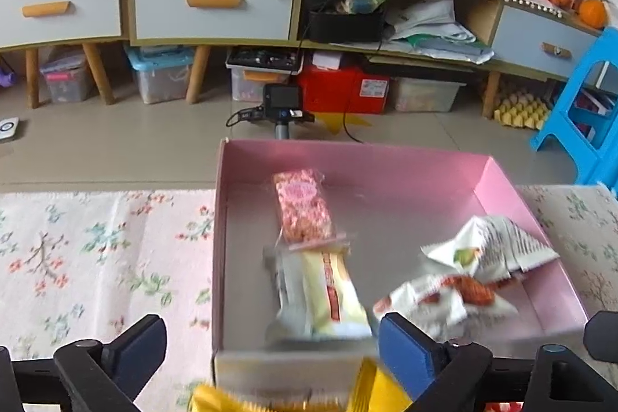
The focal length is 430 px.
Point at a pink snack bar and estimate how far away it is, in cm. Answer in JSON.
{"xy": [303, 204], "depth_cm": 30.9}
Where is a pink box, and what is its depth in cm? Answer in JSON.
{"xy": [528, 217], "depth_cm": 30.8}
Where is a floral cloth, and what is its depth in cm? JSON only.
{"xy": [41, 258], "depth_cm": 29.4}
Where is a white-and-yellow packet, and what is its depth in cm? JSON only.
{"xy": [322, 290], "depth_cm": 27.3}
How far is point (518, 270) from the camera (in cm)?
27.3
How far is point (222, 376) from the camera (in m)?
0.22
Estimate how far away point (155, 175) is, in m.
0.89
